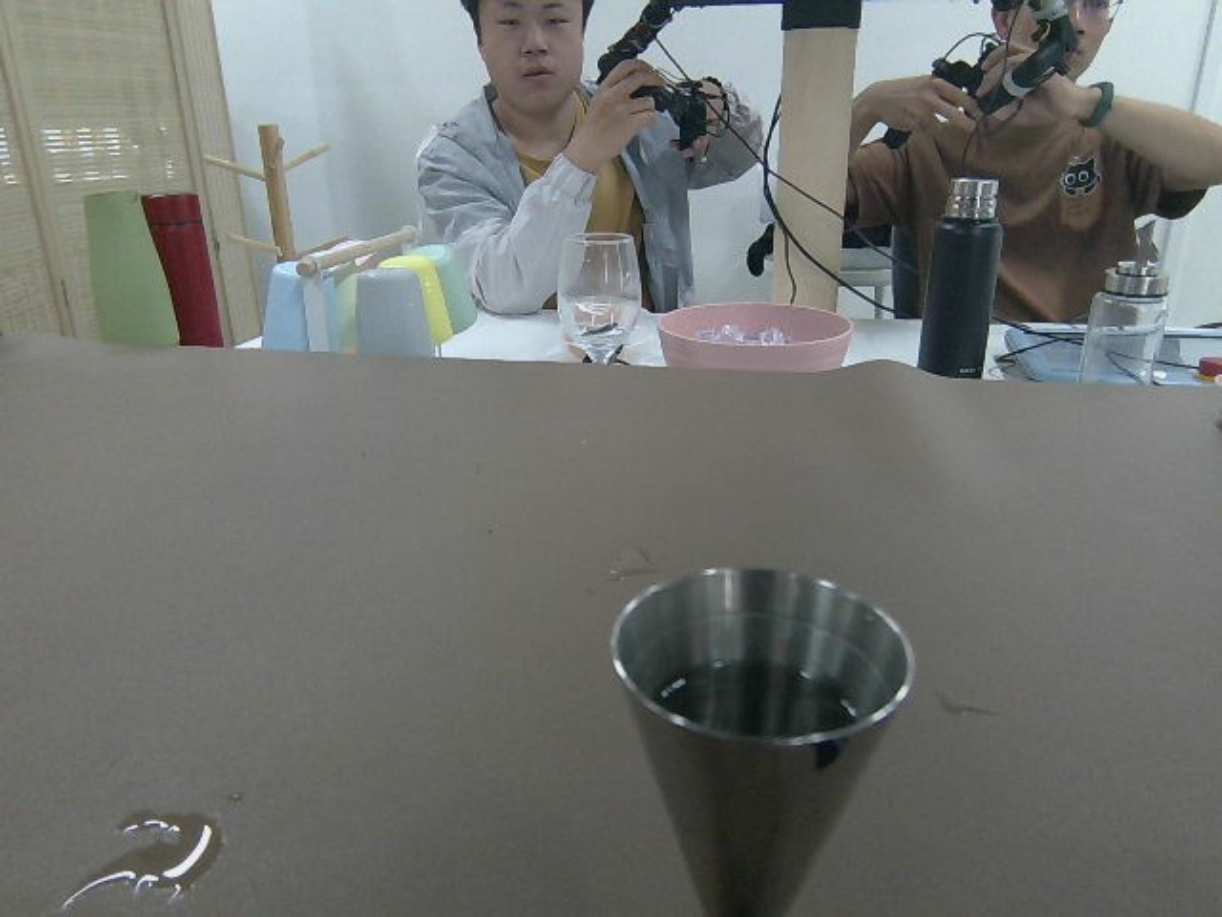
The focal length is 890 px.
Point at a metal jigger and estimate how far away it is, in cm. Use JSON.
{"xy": [757, 765], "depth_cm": 12.2}
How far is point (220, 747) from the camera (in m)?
0.295
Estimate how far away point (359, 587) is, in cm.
39.4
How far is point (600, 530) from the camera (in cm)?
44.5
